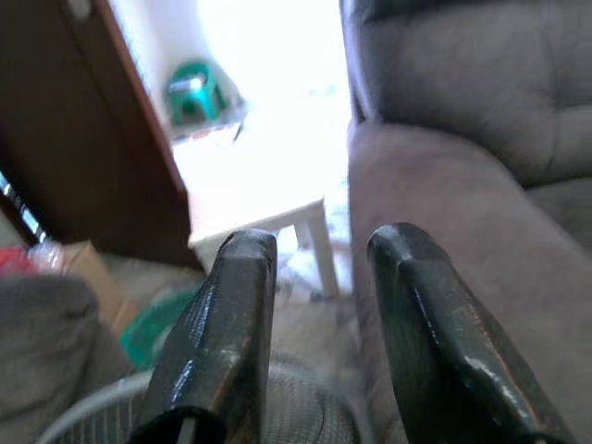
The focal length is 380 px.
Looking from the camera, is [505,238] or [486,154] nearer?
[505,238]

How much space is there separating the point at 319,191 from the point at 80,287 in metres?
0.598

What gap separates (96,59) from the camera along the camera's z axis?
96.1cm

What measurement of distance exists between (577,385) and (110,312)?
87.1cm

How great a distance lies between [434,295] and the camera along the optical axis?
0.216 ft

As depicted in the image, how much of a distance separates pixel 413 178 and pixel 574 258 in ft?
0.673

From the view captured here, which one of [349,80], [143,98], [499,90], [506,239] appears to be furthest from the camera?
[143,98]

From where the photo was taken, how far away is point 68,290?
0.488 m

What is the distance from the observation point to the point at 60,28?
3.114ft

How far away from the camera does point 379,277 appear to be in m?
0.095

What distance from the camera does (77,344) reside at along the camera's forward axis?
1.511 ft

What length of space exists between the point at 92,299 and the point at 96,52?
0.723m

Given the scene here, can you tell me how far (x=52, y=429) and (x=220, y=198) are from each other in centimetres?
75.7

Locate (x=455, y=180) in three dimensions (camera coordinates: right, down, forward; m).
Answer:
(0.206, -0.050, 0.491)

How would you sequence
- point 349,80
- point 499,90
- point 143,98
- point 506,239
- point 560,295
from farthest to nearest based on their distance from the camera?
point 143,98, point 349,80, point 499,90, point 506,239, point 560,295

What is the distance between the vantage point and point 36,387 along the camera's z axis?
408mm

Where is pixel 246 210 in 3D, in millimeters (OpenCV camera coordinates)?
(-130, -21, 949)

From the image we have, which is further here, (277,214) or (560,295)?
(277,214)

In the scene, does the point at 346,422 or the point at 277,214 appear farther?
the point at 277,214

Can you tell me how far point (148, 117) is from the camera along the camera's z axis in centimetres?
100.9

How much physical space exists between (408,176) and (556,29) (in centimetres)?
36.8

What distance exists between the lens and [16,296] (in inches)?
18.46

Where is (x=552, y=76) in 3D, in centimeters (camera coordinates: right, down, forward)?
(41.7, -23.3, 61.3)
